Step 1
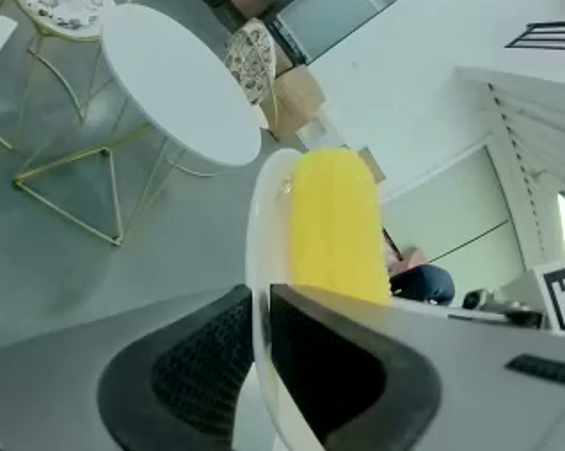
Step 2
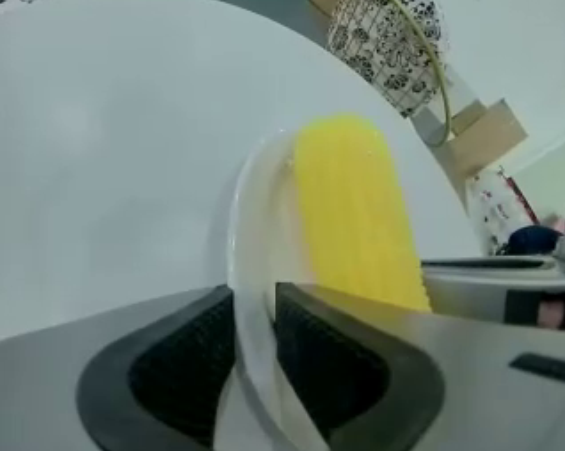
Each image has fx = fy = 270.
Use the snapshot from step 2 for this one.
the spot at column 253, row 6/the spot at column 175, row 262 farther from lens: The spot at column 253, row 6
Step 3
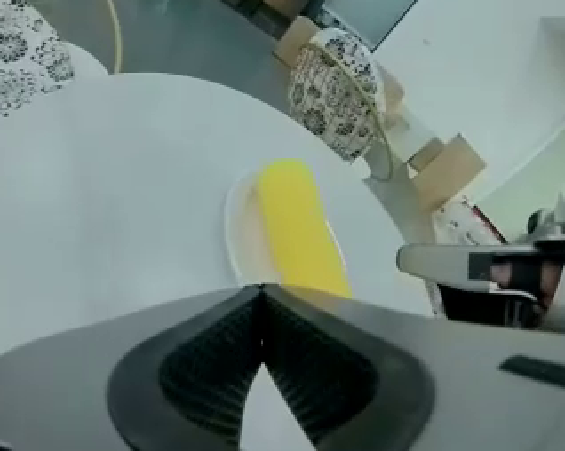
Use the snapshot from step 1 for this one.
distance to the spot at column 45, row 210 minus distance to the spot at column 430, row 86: -7.9 feet
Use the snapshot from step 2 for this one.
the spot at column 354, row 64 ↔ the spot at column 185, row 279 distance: 2.2 feet
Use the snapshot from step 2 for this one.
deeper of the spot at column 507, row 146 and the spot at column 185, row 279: The spot at column 507, row 146
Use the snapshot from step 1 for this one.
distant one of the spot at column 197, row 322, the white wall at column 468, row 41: The white wall at column 468, row 41
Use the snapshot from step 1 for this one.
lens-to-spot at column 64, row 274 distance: 2.3 feet
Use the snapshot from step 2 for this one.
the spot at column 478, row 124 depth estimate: 8.5 feet
